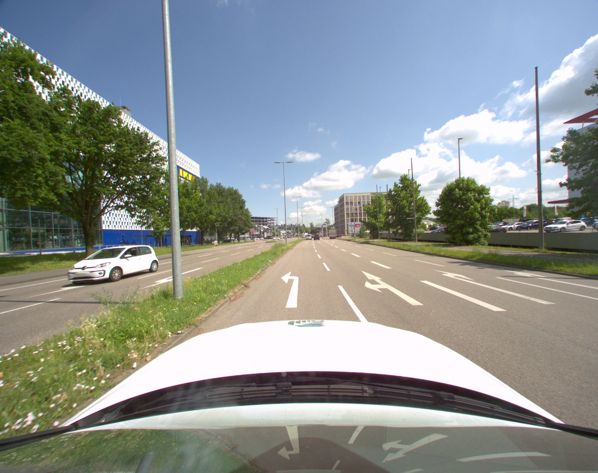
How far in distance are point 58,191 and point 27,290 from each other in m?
11.7

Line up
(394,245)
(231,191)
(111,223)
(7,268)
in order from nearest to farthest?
(7,268) → (394,245) → (111,223) → (231,191)

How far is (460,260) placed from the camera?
528 inches

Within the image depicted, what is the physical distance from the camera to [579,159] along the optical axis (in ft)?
38.4

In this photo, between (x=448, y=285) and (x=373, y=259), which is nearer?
(x=448, y=285)

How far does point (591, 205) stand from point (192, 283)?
17.7 metres

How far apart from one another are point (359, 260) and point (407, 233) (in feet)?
78.6

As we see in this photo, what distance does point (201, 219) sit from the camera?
4404 cm

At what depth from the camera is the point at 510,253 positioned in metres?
14.4

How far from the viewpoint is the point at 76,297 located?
668 centimetres

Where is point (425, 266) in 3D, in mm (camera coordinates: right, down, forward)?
(5938, 1516, 10838)

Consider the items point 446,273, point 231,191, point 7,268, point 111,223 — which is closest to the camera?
point 446,273

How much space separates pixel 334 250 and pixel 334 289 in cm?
1734

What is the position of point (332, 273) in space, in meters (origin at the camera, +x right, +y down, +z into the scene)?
(1.20, 1.56, 9.27)

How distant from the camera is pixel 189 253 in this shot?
3061 cm

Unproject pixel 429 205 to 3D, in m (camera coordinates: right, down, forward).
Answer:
(19.16, -4.39, 33.95)

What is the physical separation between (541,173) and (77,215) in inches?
1394

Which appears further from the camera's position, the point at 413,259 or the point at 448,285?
the point at 413,259

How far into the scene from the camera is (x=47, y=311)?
5.27 m

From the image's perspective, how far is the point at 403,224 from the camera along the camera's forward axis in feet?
114

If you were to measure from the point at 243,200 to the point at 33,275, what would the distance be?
68185 mm

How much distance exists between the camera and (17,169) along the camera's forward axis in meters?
12.2

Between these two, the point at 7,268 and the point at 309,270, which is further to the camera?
the point at 7,268
